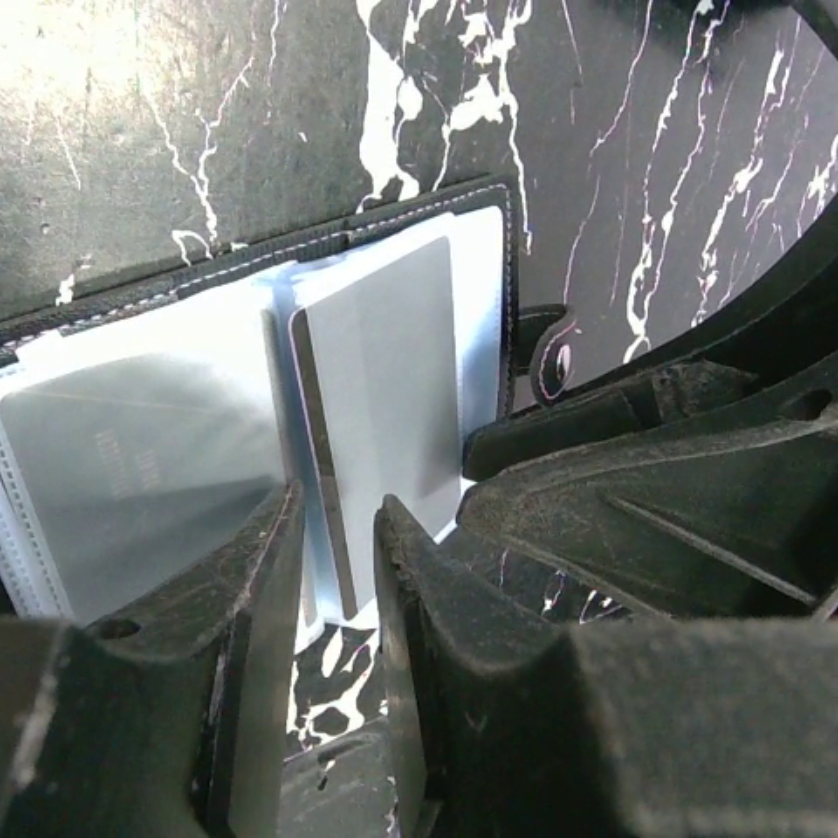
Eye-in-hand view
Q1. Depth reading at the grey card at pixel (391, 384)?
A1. About 16.2 centimetres.

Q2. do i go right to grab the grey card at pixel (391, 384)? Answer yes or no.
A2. yes

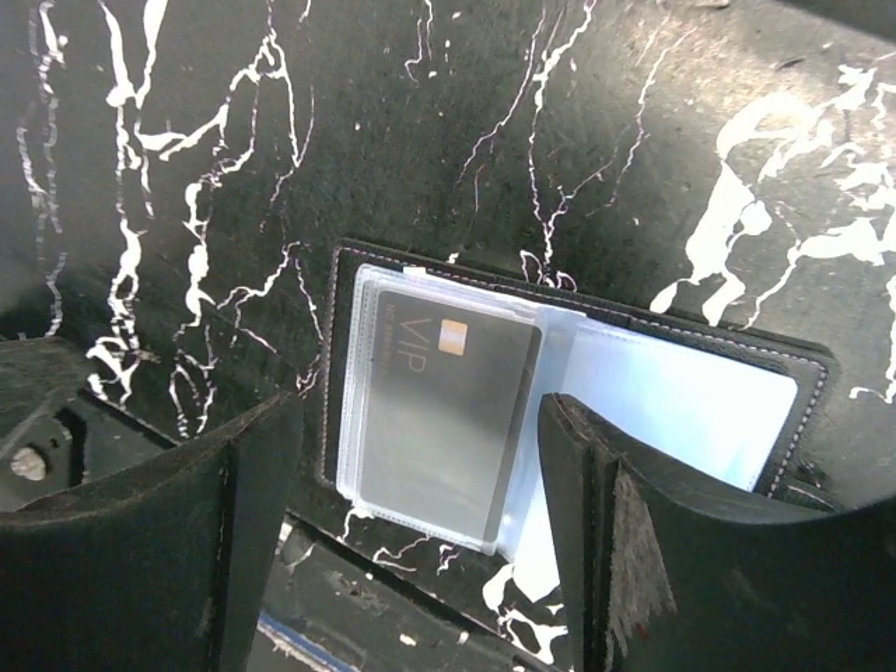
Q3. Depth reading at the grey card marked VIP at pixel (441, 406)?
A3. About 19.3 centimetres.

